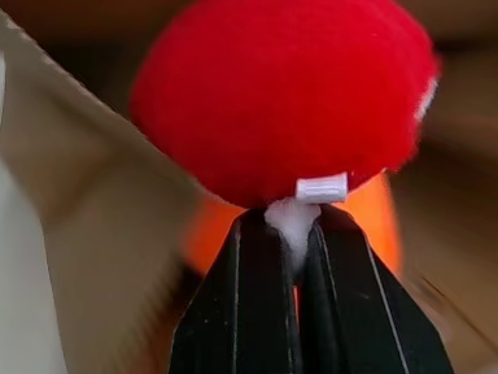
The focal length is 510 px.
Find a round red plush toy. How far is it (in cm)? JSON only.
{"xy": [282, 77], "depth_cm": 8.3}
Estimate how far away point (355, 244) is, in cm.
7.5
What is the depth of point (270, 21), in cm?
8.6
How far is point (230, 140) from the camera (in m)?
0.086
